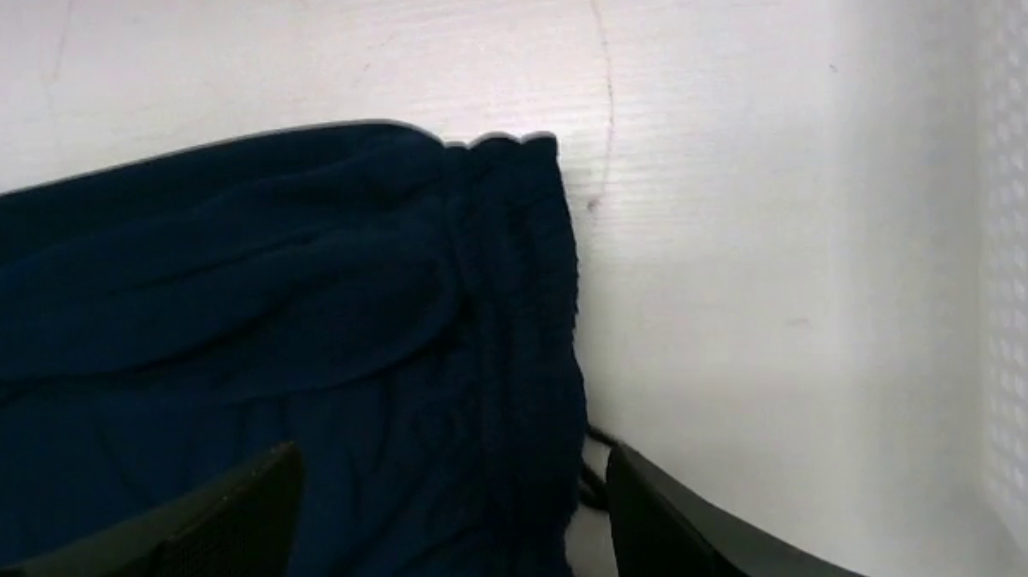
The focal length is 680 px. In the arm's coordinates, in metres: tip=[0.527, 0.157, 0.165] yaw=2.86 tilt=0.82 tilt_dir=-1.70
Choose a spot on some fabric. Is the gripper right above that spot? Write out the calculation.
Fabric: at (352, 293)
Where the gripper would land: (511, 402)
Offset right in the image ~ -0.066 m
Offset up in the image ~ 0.042 m
Image right, in the arm's axes = (cos(yaw), sin(yaw)) = (cos(2.86), sin(2.86)) = (-0.961, 0.278)
Image up, in the arm's axes = (-sin(yaw), cos(yaw)) = (-0.278, -0.961)
Move = offset right * image right + offset up * image up = -0.066 * (-0.961, 0.278) + 0.042 * (-0.278, -0.961) = (0.052, -0.059) m
New position = tip + move = (0.527, 0.157) + (0.052, -0.059) = (0.579, 0.098) m
Length of the move = sqrt(0.052**2 + (-0.059)**2) = 0.079 m
Lined up (within 0.02 m)? 0.079 >= 0.02, so no
